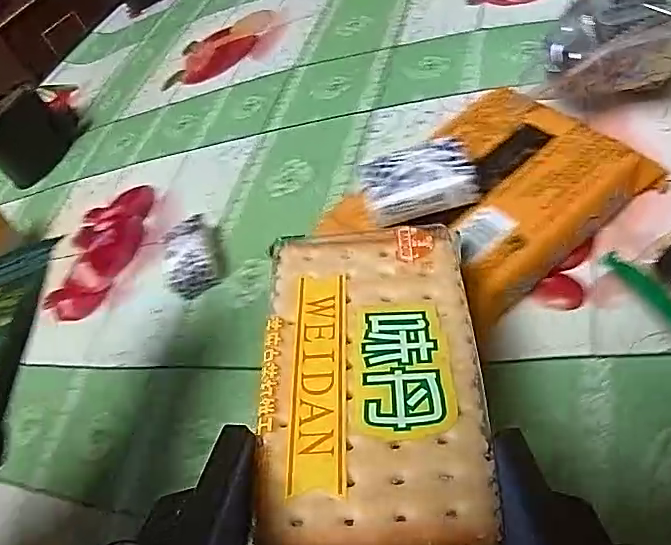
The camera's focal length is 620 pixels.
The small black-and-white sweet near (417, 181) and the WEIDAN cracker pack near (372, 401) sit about 9 centimeters from each other.
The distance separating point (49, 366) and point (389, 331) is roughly 20 centimeters.
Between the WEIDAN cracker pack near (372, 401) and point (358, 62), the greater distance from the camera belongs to point (358, 62).
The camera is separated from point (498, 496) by 11 centimeters.
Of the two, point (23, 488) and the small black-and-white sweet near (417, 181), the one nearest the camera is the small black-and-white sweet near (417, 181).
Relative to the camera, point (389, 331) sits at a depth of 13 centimeters.
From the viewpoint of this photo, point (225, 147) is 31 centimeters away.
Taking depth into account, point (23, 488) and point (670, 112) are 30 centimeters apart.
